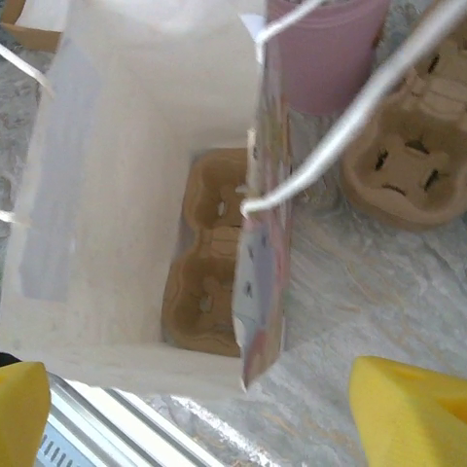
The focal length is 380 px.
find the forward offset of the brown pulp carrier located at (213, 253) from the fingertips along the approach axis Around 0.26 metres to go.
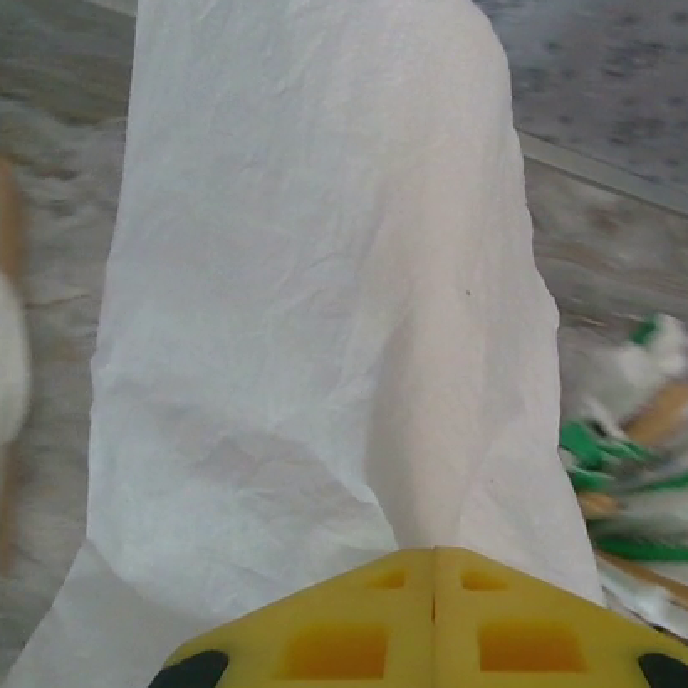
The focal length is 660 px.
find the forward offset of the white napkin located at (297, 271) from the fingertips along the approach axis Around 0.03 metres to go.
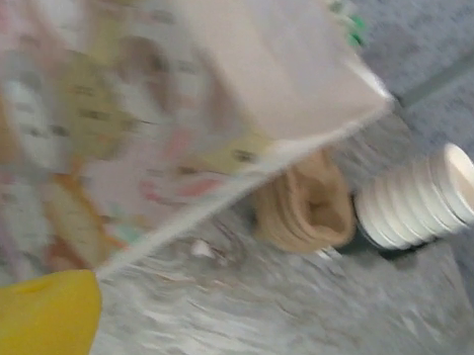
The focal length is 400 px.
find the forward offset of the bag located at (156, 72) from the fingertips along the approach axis Around 0.07 metres to go.
